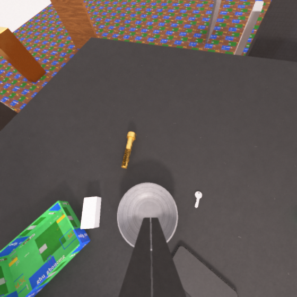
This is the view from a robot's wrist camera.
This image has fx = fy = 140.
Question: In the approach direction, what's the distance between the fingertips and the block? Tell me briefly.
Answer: For the fingertips to be even with the block, the arm must advance 25.6 cm.

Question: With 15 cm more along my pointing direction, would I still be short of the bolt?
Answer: yes

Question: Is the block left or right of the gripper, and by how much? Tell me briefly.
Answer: Compared with the fingertips, the block sits off to the side by 15.9 cm left.

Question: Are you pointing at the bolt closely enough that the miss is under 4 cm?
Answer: no

